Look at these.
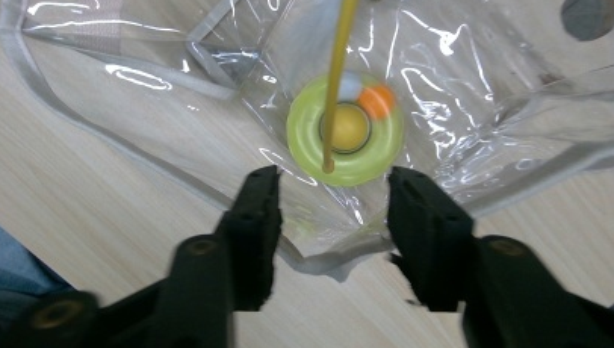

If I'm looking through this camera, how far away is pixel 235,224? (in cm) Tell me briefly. Maybe 7.5cm.
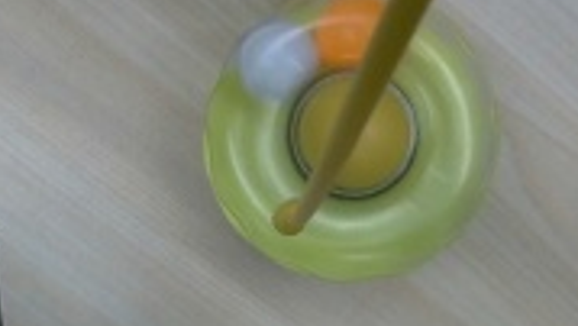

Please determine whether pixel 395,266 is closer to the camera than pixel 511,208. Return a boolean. True
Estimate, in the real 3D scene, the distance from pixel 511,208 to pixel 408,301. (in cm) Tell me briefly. About 5.2cm apart.
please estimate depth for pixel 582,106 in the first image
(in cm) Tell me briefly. Approximately 28.5cm.
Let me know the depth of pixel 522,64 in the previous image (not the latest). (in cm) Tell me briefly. Close to 28.1cm.
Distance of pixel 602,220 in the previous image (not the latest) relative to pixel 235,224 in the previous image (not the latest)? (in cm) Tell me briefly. Estimated: 38.1cm.
